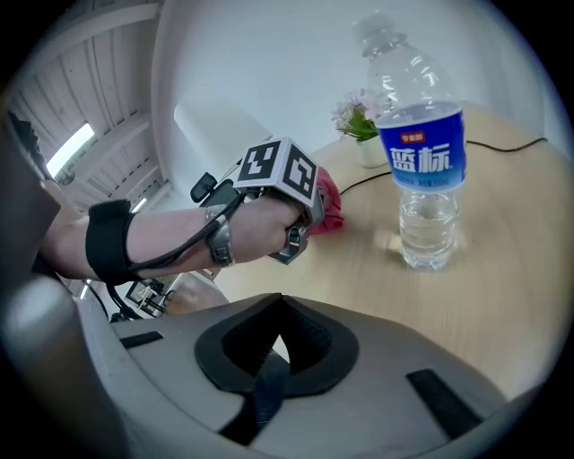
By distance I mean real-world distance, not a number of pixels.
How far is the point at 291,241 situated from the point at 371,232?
0.466 ft

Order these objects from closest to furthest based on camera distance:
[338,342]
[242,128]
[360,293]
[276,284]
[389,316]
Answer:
[338,342]
[389,316]
[360,293]
[242,128]
[276,284]

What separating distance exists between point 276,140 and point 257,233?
0.106m

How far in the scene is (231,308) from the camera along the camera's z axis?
7.7cm

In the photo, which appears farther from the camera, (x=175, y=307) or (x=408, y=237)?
(x=175, y=307)

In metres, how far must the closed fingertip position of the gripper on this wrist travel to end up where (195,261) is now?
0.076

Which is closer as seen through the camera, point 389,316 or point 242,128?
point 389,316

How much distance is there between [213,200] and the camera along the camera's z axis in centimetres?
123.6

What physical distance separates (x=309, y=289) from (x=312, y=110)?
972mm

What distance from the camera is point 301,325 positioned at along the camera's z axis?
7.6 centimetres

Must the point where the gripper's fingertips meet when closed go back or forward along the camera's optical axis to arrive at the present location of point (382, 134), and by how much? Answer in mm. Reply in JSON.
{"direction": "back", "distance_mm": 39}

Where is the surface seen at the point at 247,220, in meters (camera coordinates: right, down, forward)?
(-0.036, -0.007, 0.131)

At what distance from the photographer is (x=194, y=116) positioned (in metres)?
0.175

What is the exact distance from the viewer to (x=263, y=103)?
762mm

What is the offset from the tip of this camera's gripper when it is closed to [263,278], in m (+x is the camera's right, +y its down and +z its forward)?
(-0.041, 0.067, 0.197)

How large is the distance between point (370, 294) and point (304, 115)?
1.008 meters

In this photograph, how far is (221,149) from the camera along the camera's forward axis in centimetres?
19.9

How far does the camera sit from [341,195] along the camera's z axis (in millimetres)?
331

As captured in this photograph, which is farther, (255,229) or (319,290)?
(319,290)

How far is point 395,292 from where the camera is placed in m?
0.126

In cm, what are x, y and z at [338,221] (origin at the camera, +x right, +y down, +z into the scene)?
(11.0, -1.1, 25.8)

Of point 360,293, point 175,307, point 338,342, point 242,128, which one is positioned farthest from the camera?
point 175,307

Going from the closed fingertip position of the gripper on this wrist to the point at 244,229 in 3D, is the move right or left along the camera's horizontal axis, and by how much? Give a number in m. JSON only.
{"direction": "left", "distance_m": 0.031}

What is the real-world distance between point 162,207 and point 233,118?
4241mm

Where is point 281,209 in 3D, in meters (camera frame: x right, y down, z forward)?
(-0.003, -0.021, 0.152)

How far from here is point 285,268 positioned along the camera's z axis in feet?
0.928

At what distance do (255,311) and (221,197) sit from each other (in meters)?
1.356
